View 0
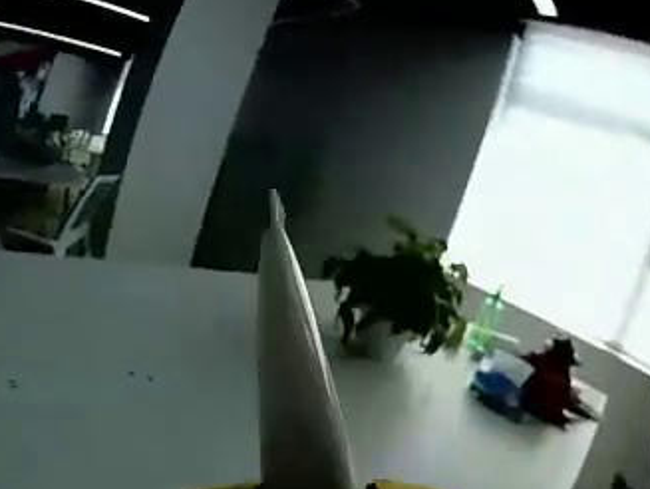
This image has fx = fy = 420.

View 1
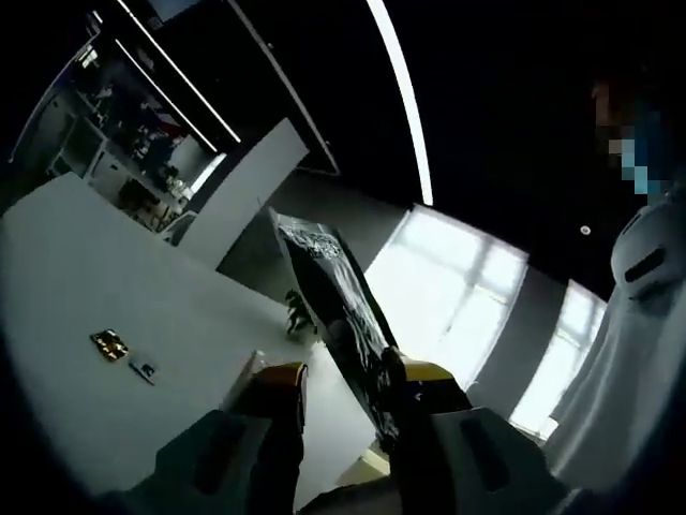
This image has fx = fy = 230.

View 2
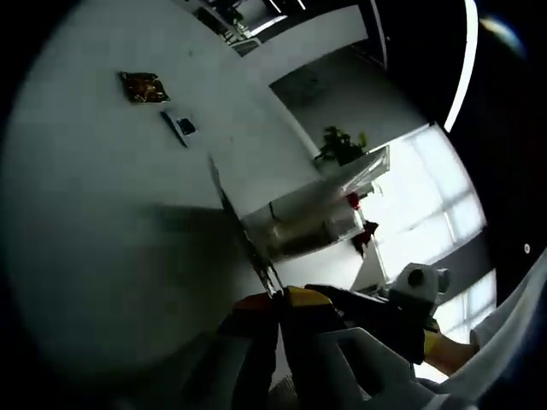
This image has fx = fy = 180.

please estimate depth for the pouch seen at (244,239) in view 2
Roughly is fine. 0.2 m
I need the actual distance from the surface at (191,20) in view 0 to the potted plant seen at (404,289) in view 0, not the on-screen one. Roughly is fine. 2.5 m
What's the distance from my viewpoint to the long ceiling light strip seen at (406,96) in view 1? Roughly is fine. 1.5 m
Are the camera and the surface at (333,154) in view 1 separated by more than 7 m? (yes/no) No
